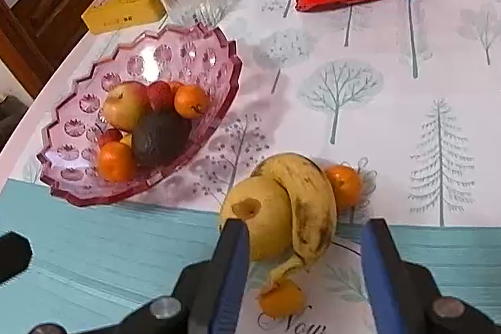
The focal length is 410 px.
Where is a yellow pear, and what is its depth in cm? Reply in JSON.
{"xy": [256, 201], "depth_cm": 32.6}
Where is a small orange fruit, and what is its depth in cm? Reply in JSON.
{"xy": [286, 298], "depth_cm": 29.5}
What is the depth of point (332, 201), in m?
0.31
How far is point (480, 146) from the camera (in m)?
0.37
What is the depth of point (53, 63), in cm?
137.4
